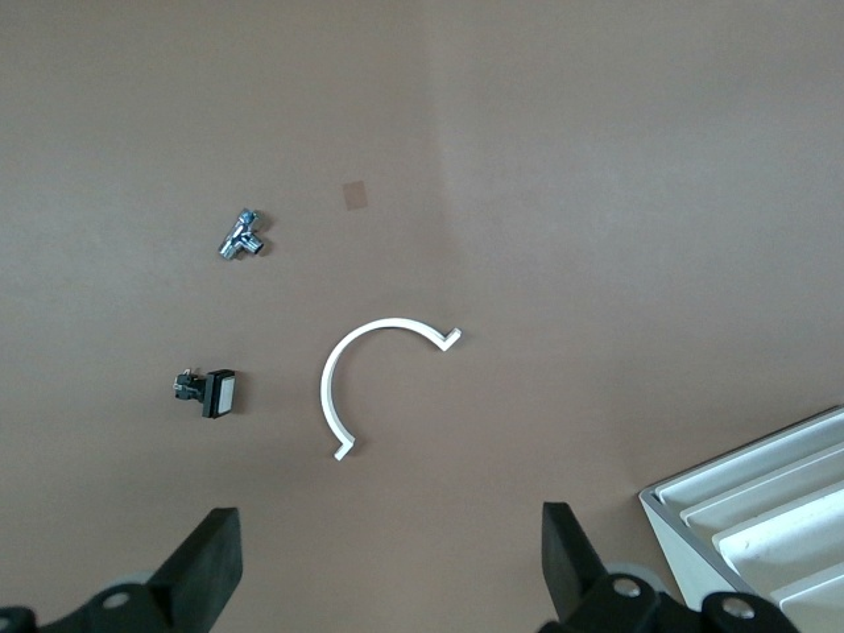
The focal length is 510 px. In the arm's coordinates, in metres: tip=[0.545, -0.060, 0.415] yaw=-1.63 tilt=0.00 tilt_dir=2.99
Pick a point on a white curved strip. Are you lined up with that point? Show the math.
White curved strip: at (405, 323)
Where the gripper would land: (417, 343)
Offset right in the picture: about -0.013 m
Offset up in the picture: about 0.024 m
Picture right, in the arm's axes = (cos(yaw), sin(yaw)) = (cos(-1.63), sin(-1.63)) = (-0.059, -0.998)
Picture up, in the arm's axes = (-sin(yaw), cos(yaw)) = (0.998, -0.059)
Move = offset right * picture right + offset up * picture up = -0.013 * (-0.059, -0.998) + 0.024 * (0.998, -0.059) = (0.025, 0.012) m
New position = tip + move = (0.545, -0.060) + (0.025, 0.012) = (0.570, -0.048) m
Length of the move = sqrt(0.025^2 + 0.012^2) = 0.028 m
Lined up (within 0.02 m)? 0.028 >= 0.02, so no
